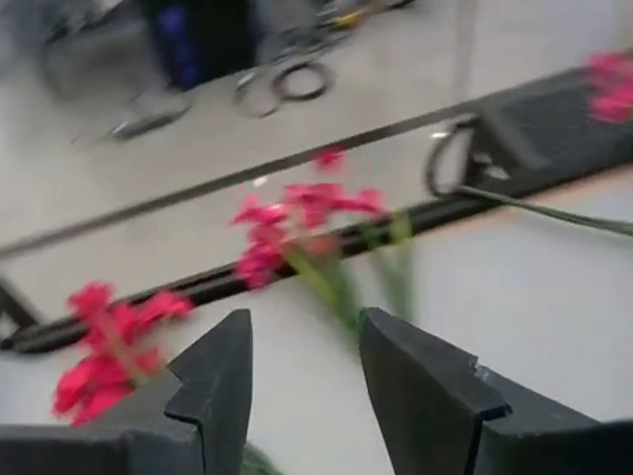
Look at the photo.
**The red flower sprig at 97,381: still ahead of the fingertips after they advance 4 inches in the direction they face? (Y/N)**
Y

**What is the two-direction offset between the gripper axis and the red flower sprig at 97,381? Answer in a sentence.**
The alignment correction needed for the red flower sprig at 97,381 in the end effector's frame is 5.2 inches left and 5.9 inches down.

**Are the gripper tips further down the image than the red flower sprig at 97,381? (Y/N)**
N.

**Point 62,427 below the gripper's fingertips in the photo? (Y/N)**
Y.

